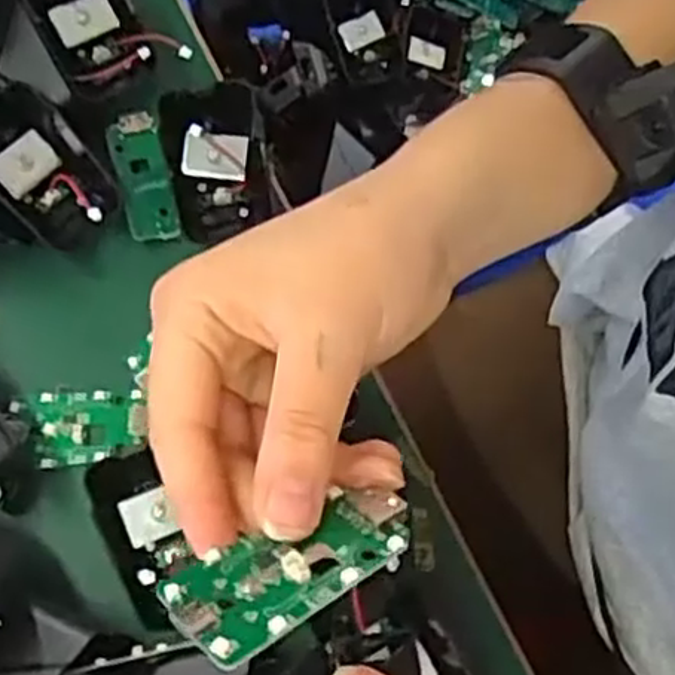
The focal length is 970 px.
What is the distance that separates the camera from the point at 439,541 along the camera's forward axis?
1.328ft

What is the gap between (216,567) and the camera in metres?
0.24

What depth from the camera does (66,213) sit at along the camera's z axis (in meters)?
0.43

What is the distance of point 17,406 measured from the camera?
1.347 feet

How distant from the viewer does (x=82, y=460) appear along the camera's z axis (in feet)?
1.33

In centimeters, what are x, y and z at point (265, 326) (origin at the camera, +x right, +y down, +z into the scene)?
(-2.0, -0.3, 27.3)

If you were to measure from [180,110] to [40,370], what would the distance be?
127mm

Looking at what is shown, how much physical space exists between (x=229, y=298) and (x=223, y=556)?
7.1cm

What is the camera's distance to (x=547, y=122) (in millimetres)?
332

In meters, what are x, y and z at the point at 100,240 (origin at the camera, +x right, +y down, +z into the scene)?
(-0.105, -0.043, 0.433)

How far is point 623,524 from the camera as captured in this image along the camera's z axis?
0.42 meters

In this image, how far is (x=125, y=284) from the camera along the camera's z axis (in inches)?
16.93

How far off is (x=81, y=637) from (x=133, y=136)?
0.23m

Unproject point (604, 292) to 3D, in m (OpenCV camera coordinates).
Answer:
(0.122, -0.021, 0.442)

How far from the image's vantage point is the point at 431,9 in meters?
0.70

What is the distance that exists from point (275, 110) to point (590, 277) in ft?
0.82
